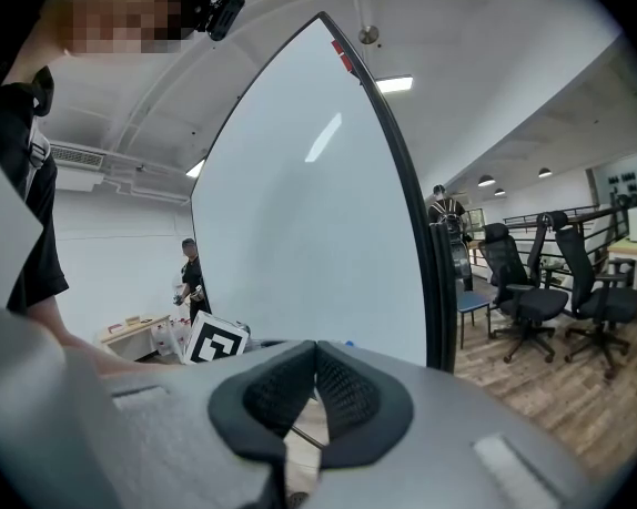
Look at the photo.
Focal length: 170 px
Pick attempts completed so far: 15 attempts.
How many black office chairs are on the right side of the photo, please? Two.
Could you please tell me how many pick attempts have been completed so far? 15 attempts.
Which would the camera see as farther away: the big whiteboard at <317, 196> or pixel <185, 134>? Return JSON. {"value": "pixel <185, 134>"}
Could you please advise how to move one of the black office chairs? Roll it gently by its backrest.
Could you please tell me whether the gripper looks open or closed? Its fingertips look closed together.
